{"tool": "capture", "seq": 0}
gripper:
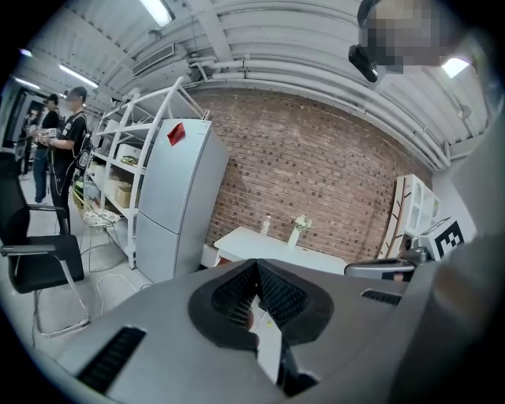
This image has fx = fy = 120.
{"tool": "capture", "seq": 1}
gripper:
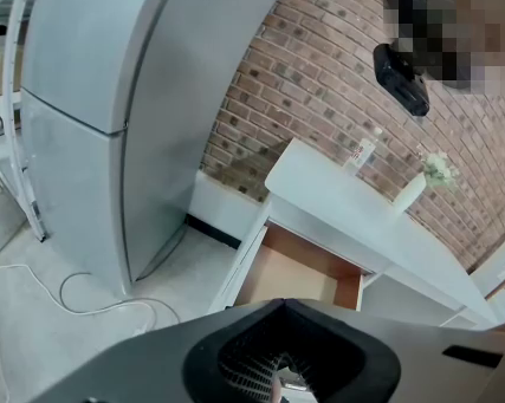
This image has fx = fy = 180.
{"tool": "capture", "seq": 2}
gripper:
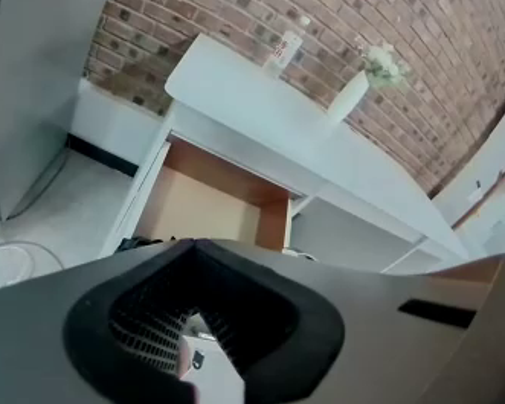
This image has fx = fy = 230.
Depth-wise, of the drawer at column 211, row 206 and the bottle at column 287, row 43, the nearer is the drawer.
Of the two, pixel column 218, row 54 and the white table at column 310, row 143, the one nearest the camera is the white table at column 310, row 143.
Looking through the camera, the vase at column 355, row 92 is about 29.1 inches away.
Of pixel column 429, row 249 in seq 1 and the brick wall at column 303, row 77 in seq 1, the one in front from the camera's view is pixel column 429, row 249 in seq 1.
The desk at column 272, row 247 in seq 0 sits 38.7 inches from the camera.
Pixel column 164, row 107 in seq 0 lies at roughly 29.0 inches from the camera.
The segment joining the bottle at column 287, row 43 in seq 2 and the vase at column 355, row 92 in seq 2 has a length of 11.7 inches.
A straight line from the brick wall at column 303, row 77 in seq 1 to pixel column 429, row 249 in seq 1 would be 33.9 inches long.
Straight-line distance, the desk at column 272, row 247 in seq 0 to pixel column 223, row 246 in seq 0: 17.6 inches.
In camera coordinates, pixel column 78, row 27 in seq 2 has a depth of 15.0 inches.
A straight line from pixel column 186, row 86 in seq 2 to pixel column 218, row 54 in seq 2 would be 14.3 inches long.
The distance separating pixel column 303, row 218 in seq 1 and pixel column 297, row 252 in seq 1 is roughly 5.3 inches.
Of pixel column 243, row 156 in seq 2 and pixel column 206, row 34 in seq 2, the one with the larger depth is pixel column 206, row 34 in seq 2.
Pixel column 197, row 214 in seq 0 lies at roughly 39.1 inches from the camera.
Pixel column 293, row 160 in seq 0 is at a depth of 48.0 inches.
